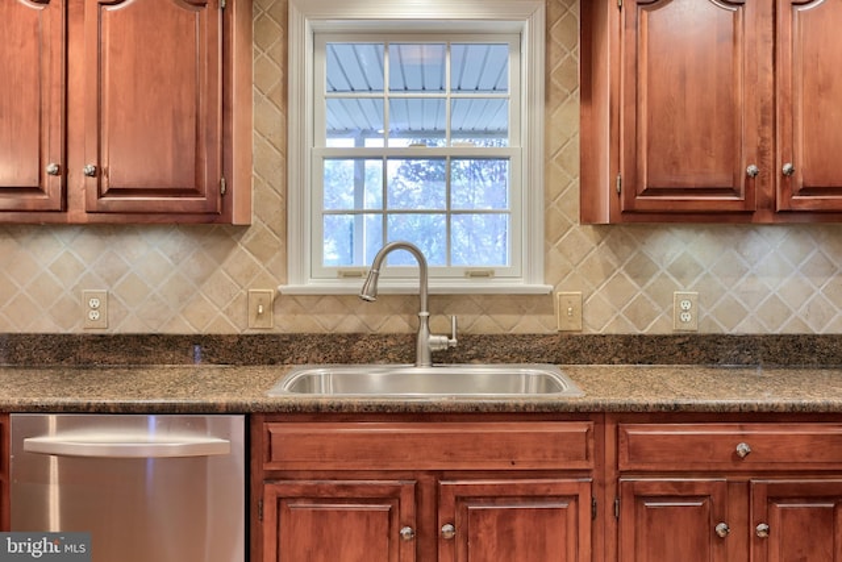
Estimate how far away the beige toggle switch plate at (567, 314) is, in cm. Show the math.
Edge pixels: (569, 291), (569, 332)
Physical size ~ 14.3 cm
Size in the image = 332 - 291 = 41 px
Focal length ~ 590 px
Distance from the camera = focal length * physical size / size in the image = 590 * 14.3 / 41 = 205.8 cm
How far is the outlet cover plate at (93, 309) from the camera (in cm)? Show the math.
Edge pixels: (94, 289), (95, 329)
Physical size ~ 14.0 cm
Size in the image = sqrt((95 - 94)**2 + (329 - 289)**2) = 40 px
Distance from the camera = focal length * physical size / size in the image = 590 * 14.0 / 40 = 206.5 cm
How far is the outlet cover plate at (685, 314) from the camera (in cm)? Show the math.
Edge pixels: (685, 291), (685, 331)
Physical size ~ 14.0 cm
Size in the image = 331 - 291 = 40 px
Distance from the camera = focal length * physical size / size in the image = 590 * 14.0 / 40 = 206.5 cm
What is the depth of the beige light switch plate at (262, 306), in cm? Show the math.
Edge pixels: (261, 289), (261, 329)
Physical size ~ 14.2 cm
Size in the image = 329 - 289 = 40 px
Distance from the camera = focal length * physical size / size in the image = 590 * 14.2 / 40 = 209.4 cm
